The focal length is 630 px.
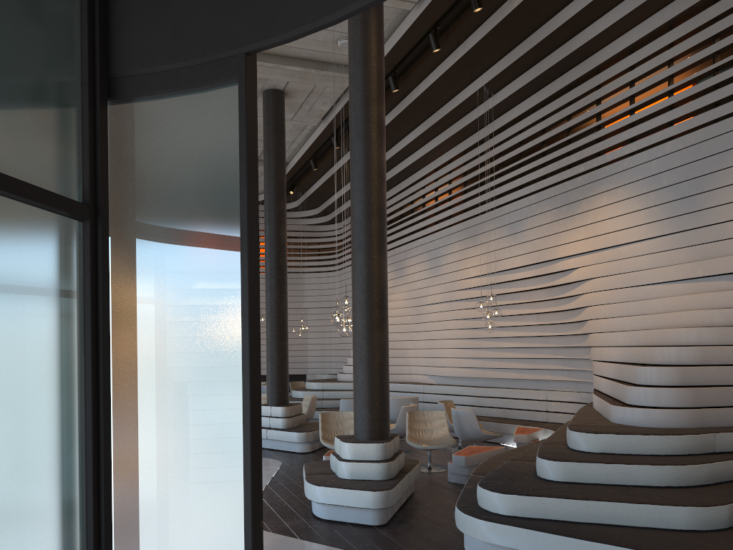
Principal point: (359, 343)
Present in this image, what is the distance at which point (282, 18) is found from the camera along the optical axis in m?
1.64

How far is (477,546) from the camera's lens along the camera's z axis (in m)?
4.81

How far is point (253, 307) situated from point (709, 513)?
3850mm

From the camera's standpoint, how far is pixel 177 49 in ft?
5.88

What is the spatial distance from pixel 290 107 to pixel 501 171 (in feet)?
13.0

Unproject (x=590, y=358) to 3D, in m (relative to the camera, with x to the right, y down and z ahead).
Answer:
(3.24, 0.21, 8.86)

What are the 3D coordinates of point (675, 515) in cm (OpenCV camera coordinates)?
(214, 116, 427)

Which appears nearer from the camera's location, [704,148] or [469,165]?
[704,148]

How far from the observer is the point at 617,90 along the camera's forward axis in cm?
801

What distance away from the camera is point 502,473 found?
5400 mm

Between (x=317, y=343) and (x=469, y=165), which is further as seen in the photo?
(x=317, y=343)

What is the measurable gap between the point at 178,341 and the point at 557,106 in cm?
865

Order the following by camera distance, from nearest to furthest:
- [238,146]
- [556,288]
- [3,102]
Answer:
[3,102] → [238,146] → [556,288]

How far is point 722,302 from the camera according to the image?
20.5ft

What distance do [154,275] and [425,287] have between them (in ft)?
37.5

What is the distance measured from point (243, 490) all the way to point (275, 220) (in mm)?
9225

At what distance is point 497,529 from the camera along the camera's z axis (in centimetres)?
456

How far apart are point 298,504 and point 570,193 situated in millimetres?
5559

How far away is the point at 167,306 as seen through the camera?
1846 mm

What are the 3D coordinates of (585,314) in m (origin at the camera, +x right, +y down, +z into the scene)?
(3.07, -0.40, 8.56)

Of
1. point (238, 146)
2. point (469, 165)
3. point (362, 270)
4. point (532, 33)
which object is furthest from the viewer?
point (469, 165)

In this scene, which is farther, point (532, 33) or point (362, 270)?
point (532, 33)

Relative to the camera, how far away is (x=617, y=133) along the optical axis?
8.03 m
